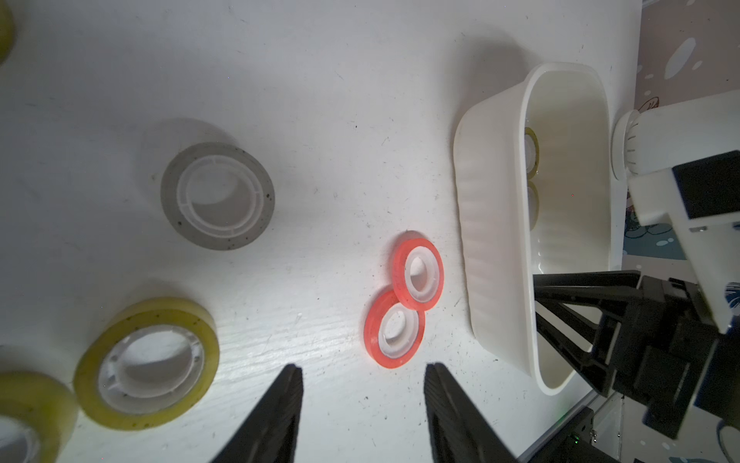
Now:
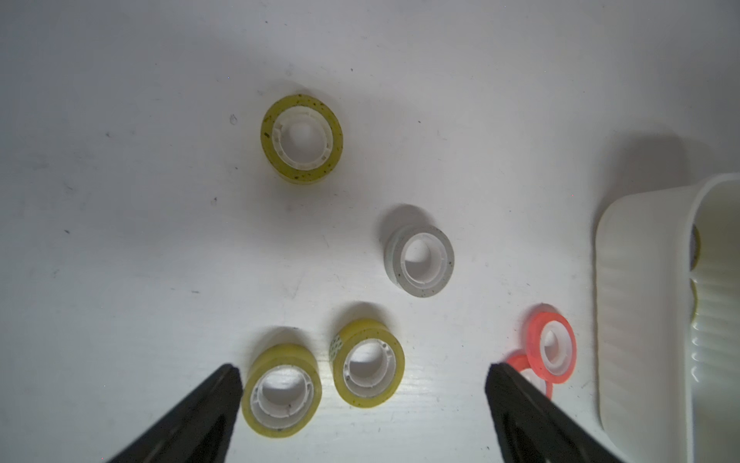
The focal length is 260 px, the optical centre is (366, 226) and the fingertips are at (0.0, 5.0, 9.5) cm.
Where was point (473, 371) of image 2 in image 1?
[337, 324]
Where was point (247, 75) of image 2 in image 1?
out of view
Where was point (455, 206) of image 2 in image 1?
[277, 121]
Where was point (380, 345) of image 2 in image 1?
[175, 331]
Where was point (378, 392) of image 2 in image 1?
[181, 395]
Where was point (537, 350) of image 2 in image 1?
[403, 281]
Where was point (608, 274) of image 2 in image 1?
[466, 189]
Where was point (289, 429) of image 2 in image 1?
out of view
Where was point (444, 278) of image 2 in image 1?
[263, 218]
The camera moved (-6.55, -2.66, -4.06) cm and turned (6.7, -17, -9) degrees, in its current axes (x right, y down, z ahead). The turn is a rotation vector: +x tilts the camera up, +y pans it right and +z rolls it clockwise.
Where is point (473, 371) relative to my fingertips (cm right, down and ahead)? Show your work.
In image 1: (337, 324)
Lens distortion: small
Without the rotation = (337, 324) rotated by (-6.7, 17, 9) degrees = (397, 361)
Disparity in x = 397 - 473 = -76 px
Pixels from centre = 397 - 366 = 31 px
Depth = (focal length · move right - pixels from centre · move ahead) / disparity = (260 · (-6.55) - 31 · (-4.06)) / (-76) = (-1703 - (-125.86)) / (-76) = -1577.14 / (-76) = 20.8 cm
Right of the camera ≈ 8.6 cm
Down from the camera ≈ 10.9 cm
Offset = (right, down, depth) - fingertips = (8.6, 10.9, 20.8) - (0.0, 5.0, 9.5) = (8.6, 5.9, 11.3) cm
If I closed now, would that point be between the fingertips? no
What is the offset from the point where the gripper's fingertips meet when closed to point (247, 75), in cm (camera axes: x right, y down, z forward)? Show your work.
In image 1: out of view, so can't triangulate
Depth by eye ≈ 16.1 cm
Right of the camera ≈ -7.4 cm
Down from the camera ≈ -8.8 cm
Offset = (right, down, depth) - fingertips = (-7.4, -8.8, 16.1) - (0.0, 5.0, 9.5) = (-7.4, -13.8, 6.6) cm
If I closed now, would that point be between the fingertips? no
